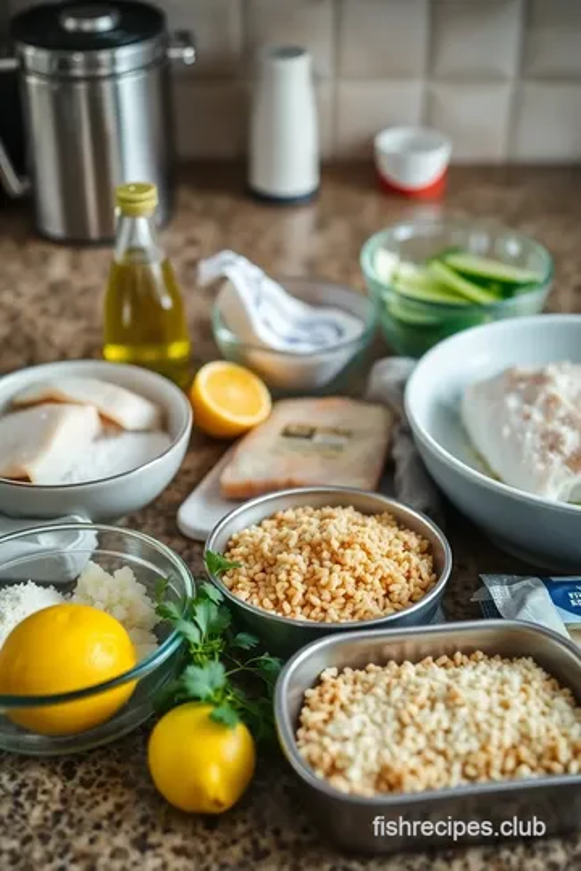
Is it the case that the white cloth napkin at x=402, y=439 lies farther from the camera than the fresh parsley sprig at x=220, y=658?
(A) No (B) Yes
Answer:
(B) Yes
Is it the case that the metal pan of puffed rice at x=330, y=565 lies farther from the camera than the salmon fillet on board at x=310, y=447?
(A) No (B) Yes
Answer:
(A) No
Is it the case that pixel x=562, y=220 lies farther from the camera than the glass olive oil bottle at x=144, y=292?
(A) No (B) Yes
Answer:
(B) Yes
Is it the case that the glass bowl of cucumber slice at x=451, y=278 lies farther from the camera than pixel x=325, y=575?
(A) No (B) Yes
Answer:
(B) Yes
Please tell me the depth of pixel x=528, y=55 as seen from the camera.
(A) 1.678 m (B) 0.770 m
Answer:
(A) 1.678 m
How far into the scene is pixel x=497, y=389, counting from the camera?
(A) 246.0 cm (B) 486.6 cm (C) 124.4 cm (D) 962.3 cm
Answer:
(C) 124.4 cm
